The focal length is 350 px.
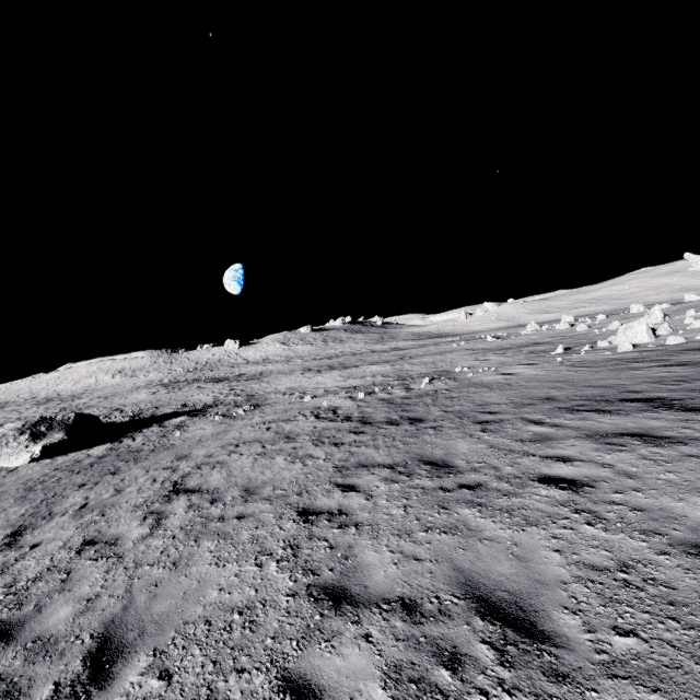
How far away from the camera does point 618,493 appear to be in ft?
16.6

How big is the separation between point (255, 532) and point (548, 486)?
190 inches

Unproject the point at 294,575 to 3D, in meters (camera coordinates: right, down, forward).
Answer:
(-0.70, 2.87, 4.45)

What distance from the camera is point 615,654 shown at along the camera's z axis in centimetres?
278

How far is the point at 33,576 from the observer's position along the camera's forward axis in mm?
5547

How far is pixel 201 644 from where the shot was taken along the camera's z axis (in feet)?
11.8

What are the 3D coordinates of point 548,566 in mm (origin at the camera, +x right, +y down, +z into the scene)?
(2196, 2389, 3871)

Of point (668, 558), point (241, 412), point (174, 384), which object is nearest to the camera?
point (668, 558)

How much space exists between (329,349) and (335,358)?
18802mm

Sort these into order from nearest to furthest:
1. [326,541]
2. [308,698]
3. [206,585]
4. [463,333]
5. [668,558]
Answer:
[308,698] → [668,558] → [206,585] → [326,541] → [463,333]

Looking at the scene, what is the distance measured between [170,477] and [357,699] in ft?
28.4

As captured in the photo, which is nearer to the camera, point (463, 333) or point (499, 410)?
point (499, 410)

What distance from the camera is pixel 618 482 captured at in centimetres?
537

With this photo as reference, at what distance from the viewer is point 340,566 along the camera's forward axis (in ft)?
14.7

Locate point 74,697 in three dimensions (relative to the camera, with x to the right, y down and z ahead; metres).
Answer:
(-2.53, 3.20, 3.22)

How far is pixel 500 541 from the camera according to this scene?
4430 millimetres

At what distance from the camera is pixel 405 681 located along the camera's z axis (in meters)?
2.85

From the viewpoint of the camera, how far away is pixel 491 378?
16.6m

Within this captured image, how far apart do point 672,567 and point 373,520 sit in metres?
3.53

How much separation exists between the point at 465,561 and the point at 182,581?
374cm

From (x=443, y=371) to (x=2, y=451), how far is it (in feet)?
77.3

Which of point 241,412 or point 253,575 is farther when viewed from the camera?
point 241,412

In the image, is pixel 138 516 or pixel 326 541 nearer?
pixel 326 541
